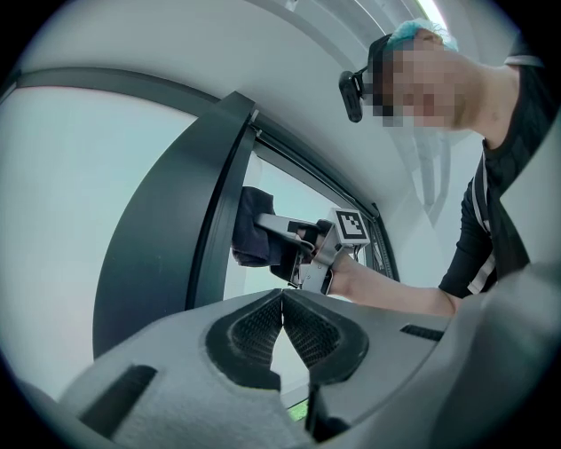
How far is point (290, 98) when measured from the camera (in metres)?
0.322

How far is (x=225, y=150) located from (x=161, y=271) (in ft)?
0.624

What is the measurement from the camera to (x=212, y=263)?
0.140 metres

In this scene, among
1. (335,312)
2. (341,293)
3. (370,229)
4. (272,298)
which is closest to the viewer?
(335,312)

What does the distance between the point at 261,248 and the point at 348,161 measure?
543 millimetres

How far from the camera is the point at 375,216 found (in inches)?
27.10

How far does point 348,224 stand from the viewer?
0.206 m

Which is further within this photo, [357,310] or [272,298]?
[272,298]

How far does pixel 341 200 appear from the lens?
57.9cm

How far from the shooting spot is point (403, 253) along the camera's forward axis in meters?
0.568

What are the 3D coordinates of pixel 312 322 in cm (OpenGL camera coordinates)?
(2.0, -6.0, -7.0)

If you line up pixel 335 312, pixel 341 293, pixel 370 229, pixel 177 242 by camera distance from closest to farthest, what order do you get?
pixel 335 312
pixel 177 242
pixel 341 293
pixel 370 229

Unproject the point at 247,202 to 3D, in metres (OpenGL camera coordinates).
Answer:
(-0.055, 0.036, -0.215)

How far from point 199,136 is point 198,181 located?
0.088 metres

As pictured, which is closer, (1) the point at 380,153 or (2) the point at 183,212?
(2) the point at 183,212

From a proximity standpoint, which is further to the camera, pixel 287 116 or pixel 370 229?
pixel 370 229

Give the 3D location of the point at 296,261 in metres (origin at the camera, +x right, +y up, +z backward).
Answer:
(0.026, -0.061, -0.216)

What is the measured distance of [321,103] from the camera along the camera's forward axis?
327 millimetres

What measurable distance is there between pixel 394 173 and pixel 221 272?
0.813 meters

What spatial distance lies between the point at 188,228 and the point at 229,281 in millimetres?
200

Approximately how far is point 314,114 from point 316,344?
536 millimetres

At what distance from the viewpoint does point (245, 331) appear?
0.205ft

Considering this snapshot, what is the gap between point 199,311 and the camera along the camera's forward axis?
6.5 cm
